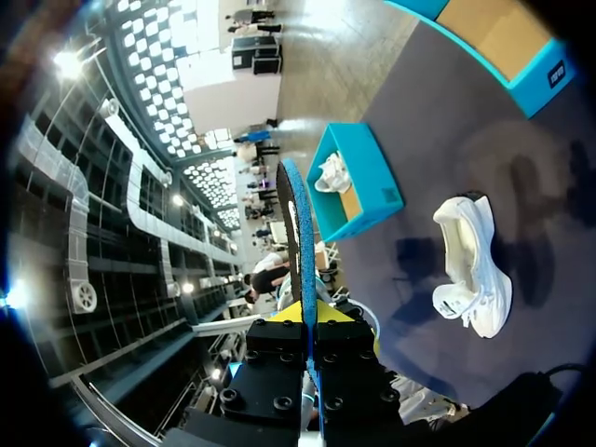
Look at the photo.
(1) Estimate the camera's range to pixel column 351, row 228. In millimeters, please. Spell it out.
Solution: six hundred twelve millimetres
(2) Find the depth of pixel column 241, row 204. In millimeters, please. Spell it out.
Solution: six thousand nine hundred thirty-two millimetres
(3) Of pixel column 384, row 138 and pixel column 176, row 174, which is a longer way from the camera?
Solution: pixel column 176, row 174
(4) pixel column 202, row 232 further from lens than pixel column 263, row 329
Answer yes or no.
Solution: yes
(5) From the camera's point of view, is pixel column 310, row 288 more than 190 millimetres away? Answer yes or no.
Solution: no
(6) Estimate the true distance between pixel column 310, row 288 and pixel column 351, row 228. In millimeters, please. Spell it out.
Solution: five hundred thirty-four millimetres
